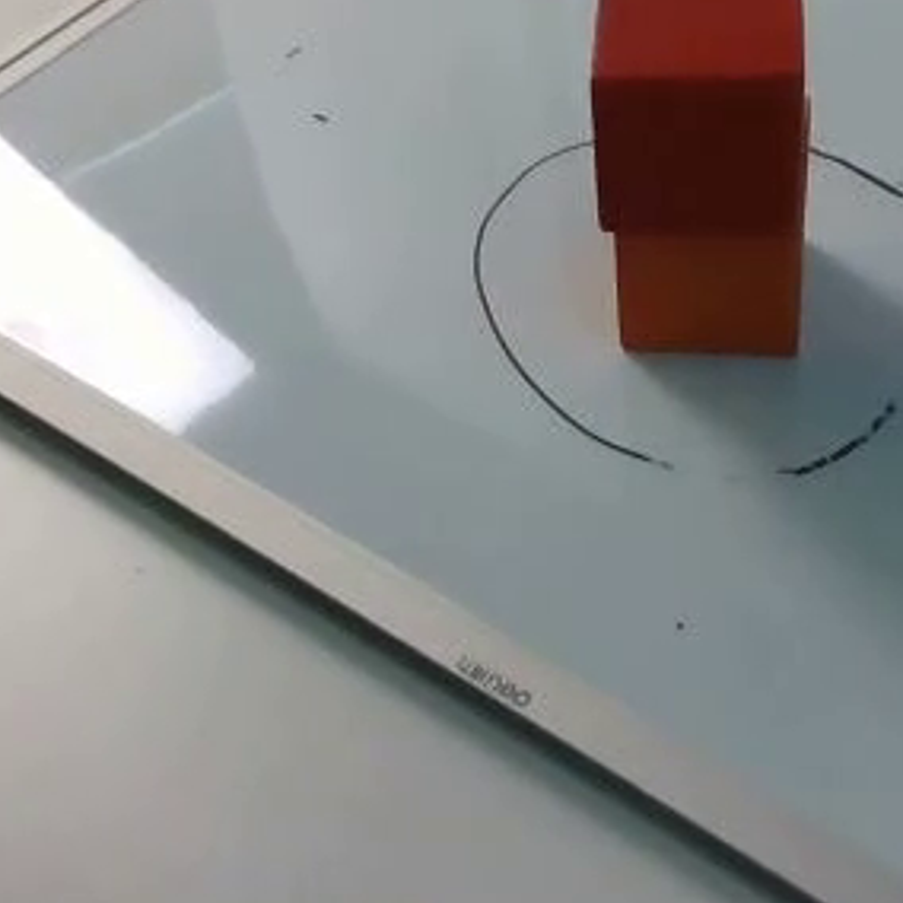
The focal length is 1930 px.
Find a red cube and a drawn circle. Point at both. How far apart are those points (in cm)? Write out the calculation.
Red cube: pixel (701, 144), depth ≈ 46.7 cm
Drawn circle: pixel (723, 414), depth ≈ 51.7 cm
Offset across the image ≈ 6.3 cm
Depth offset = 51.7 - 46.7 = 5.0 cm
Total distance = √(offset across the image² + depth offset²) = √(6.3² + 5.0²) = 8.0 cm
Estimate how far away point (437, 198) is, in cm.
58.3
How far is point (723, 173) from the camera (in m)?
0.47
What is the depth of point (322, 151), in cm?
60.3
